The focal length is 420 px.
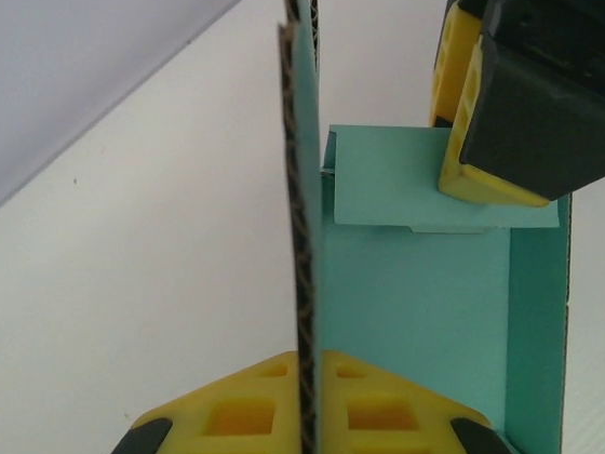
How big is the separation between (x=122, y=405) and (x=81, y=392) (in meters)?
0.043

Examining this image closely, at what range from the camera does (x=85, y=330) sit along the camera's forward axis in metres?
0.362

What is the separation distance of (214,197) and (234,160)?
4.0 cm

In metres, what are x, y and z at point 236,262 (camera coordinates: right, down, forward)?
(-0.054, 0.028, 0.346)

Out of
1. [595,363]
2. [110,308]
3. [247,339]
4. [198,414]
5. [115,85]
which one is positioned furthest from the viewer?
[115,85]

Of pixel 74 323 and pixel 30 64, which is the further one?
pixel 30 64

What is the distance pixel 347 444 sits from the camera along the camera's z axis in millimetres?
58

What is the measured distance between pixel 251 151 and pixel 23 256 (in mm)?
257

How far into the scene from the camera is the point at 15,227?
0.441 meters

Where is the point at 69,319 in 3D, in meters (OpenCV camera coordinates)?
(-0.207, 0.082, 0.372)

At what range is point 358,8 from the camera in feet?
1.393

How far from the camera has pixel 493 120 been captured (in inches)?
3.95

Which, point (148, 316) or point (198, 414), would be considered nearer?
point (198, 414)

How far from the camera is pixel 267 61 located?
0.432 m

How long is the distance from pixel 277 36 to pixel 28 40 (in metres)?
0.260

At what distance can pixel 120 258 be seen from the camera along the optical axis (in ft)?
1.255

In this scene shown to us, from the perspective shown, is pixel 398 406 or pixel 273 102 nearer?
pixel 398 406

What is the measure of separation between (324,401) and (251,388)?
0.013m

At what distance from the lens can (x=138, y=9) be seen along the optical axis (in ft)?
1.549

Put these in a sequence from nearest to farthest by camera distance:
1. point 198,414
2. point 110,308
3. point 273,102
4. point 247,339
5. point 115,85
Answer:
point 198,414
point 247,339
point 110,308
point 273,102
point 115,85

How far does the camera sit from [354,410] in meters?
0.071

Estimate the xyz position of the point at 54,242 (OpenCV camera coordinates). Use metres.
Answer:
(-0.247, 0.016, 0.415)

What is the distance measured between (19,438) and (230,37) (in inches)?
16.87
